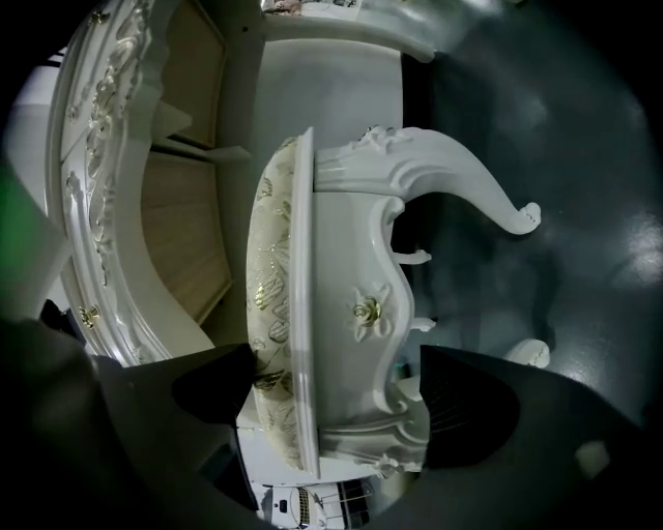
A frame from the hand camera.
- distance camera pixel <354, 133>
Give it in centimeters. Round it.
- approx. 34 cm
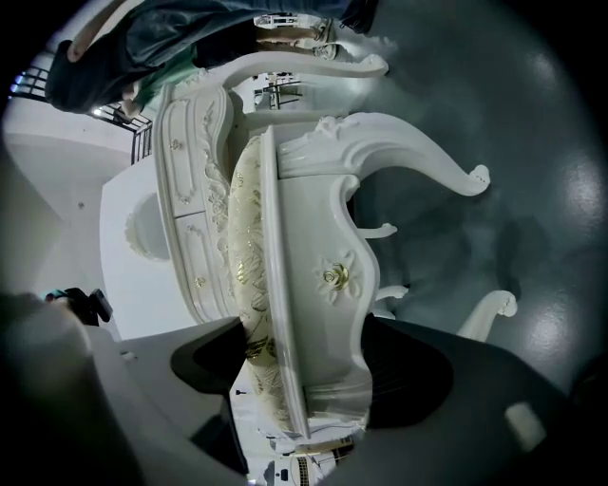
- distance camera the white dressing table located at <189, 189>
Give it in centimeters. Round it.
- approx. 32 cm
